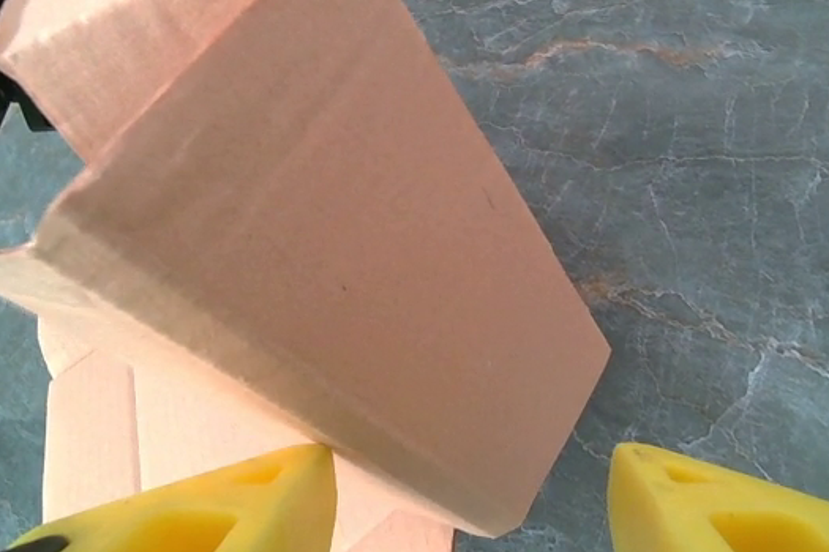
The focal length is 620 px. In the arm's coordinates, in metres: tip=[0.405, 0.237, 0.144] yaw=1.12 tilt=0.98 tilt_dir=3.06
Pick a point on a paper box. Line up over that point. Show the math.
Paper box: pixel (308, 232)
Spot straight below the gripper: (551, 483)
Offset right in the picture: about -0.005 m
Offset up in the picture: about 0.027 m
Picture right, in the arm's axes = (cos(yaw), sin(yaw)) = (cos(1.12), sin(1.12)) = (0.436, 0.900)
Picture up, in the arm's axes = (-sin(yaw), cos(yaw)) = (-0.900, 0.436)
Move = offset right * picture right + offset up * picture up = -0.005 * (0.436, 0.900) + 0.027 * (-0.900, 0.436) = (-0.026, 0.007) m
New position = tip + move = (0.405, 0.237) + (-0.026, 0.007) = (0.379, 0.244) m
Length of the move = sqrt((-0.026)^2 + 0.007^2) = 0.027 m
Lined up before the move (within 0.02 m)? 0.027 >= 0.02, so no
